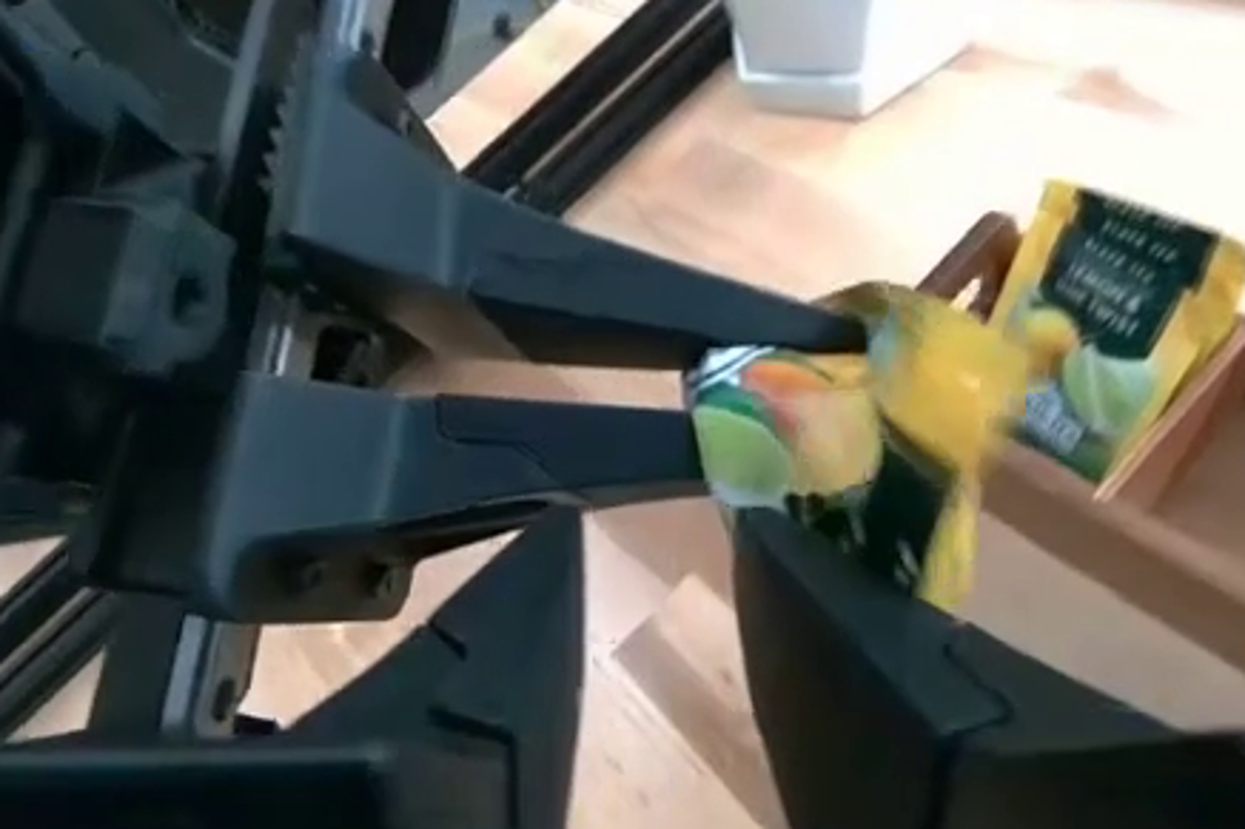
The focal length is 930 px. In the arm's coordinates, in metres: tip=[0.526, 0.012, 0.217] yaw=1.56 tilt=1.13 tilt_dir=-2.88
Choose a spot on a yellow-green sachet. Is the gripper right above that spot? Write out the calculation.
Yellow-green sachet: at (870, 425)
Going straight down, the gripper lands: below the picture
Offset right in the picture ≈ 0.026 m
Offset up in the picture ≈ 0.006 m
Picture right, in the arm's axes = (cos(yaw), sin(yaw)) = (cos(1.56), sin(1.56)) = (0.011, 1.000)
Picture up, in the arm's axes = (-sin(yaw), cos(yaw)) = (-1.000, 0.011)
Move = offset right × picture right + offset up × picture up = 0.026 × (0.011, 1.000) + 0.006 × (-1.000, 0.011) = (-0.006, 0.026) m
New position = tip + move = (0.526, 0.012) + (-0.006, 0.026) = (0.520, 0.038) m
Length of the move = √((-0.006)² + 0.026²) = 0.027 m
Lined up (within 0.02 m)? 0.027 ≥ 0.02, so no
